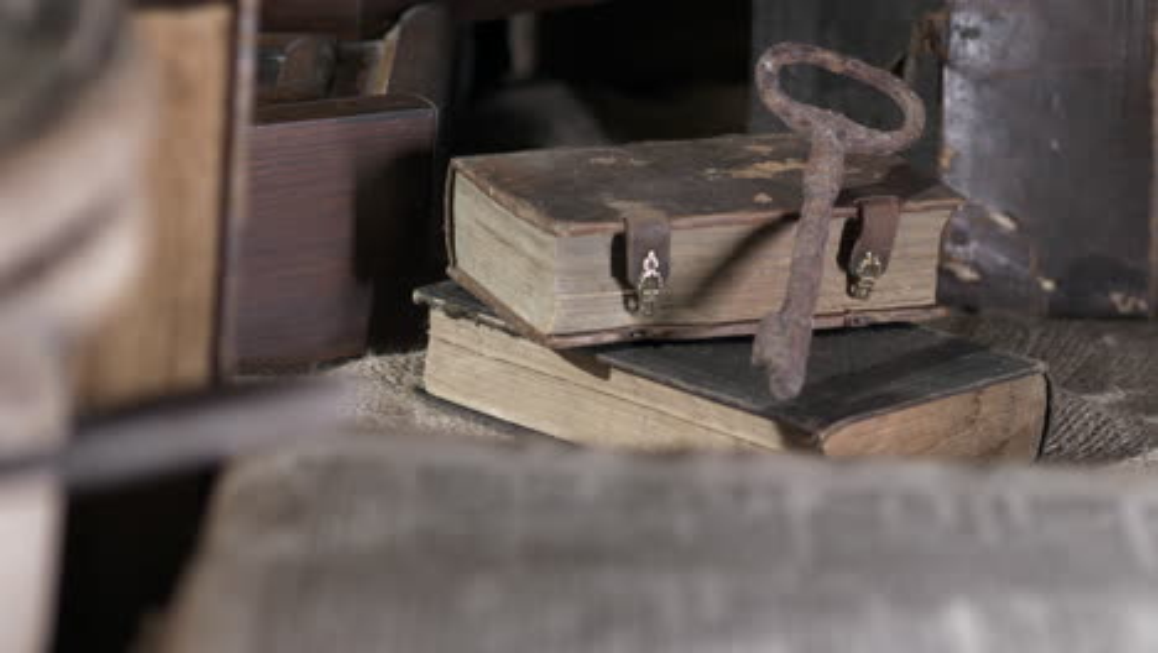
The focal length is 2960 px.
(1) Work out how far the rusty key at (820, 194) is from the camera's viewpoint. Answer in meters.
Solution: about 0.970 meters
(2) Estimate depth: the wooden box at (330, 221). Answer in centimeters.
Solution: about 105.7 centimeters
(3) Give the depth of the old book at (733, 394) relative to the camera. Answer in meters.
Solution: about 0.939 meters
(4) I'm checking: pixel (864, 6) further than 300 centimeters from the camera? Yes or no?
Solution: no
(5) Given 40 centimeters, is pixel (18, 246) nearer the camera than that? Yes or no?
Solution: no
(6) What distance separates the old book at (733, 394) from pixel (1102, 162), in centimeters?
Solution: about 31.1 centimeters
